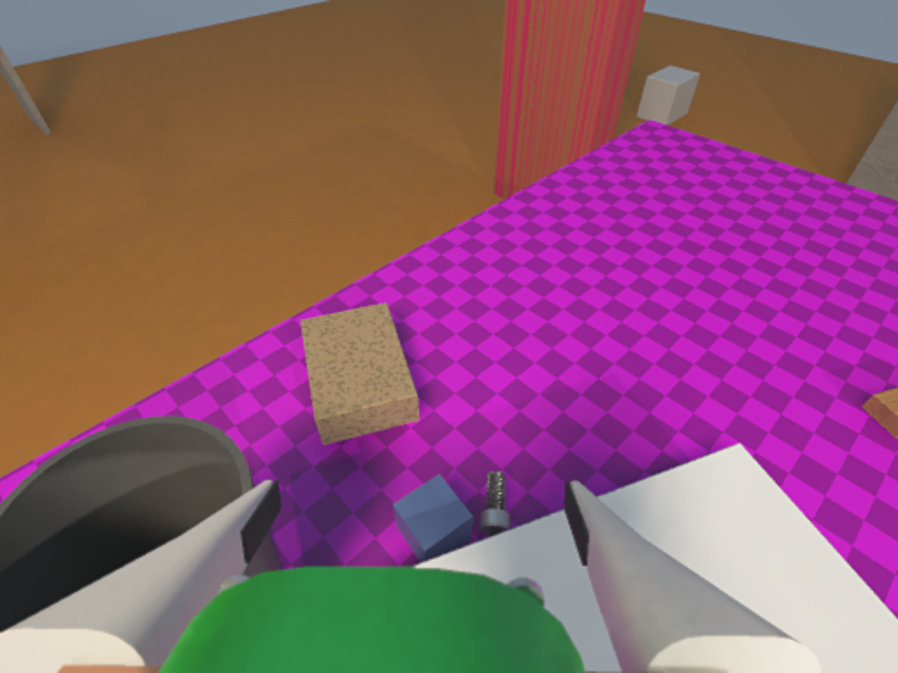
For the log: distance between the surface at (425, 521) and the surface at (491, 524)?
3cm

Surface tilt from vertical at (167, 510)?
7°

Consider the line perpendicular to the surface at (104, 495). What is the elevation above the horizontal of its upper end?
7°

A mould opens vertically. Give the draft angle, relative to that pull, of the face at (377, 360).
90°

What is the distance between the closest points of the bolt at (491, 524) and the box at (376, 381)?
6cm

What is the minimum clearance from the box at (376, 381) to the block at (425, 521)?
5cm

